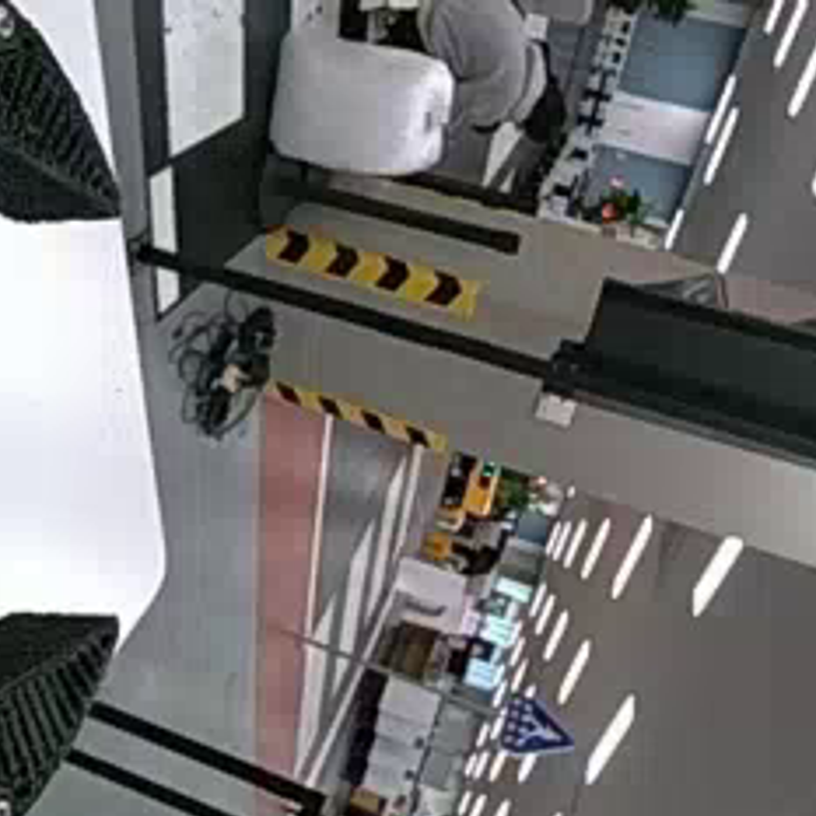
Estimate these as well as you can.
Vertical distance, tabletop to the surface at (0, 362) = 0 in
